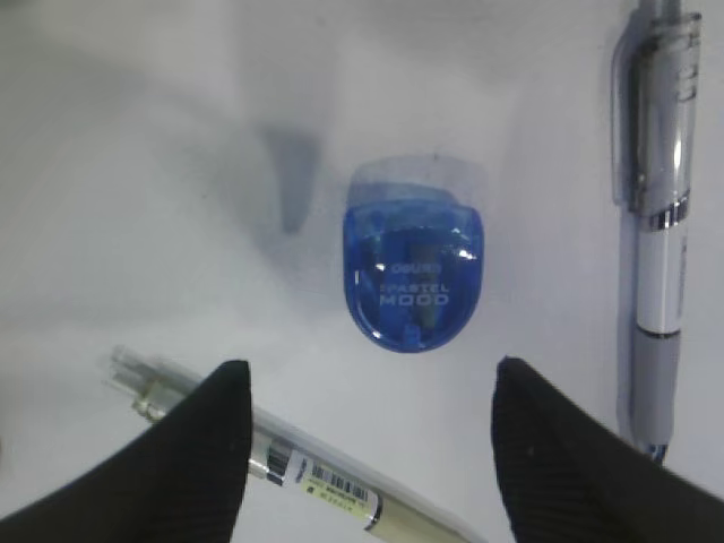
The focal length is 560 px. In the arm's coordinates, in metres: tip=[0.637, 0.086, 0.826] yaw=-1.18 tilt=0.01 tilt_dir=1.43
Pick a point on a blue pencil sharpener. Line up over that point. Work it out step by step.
Blue pencil sharpener: at (415, 273)
Where the gripper would land: (372, 337)
Gap right in the picture: about 0.011 m
Gap up in the picture: about 0.018 m
Picture right, in the arm's axes = (cos(yaw), sin(yaw)) = (cos(-1.18), sin(-1.18)) = (0.381, -0.925)
Picture up, in the arm's axes = (-sin(yaw), cos(yaw)) = (0.925, 0.381)
Move = gap right * picture right + gap up * picture up = 0.011 * (0.381, -0.925) + 0.018 * (0.925, 0.381) = (0.021, -0.003) m
Goal = tip + move = (0.637, 0.086) + (0.021, -0.003) = (0.658, 0.083) m
Length of the move = sqrt(0.021^2 + (-0.003)^2) = 0.021 m
Lined up to begin with (within 0.02 m)? 0.021 >= 0.02, so no
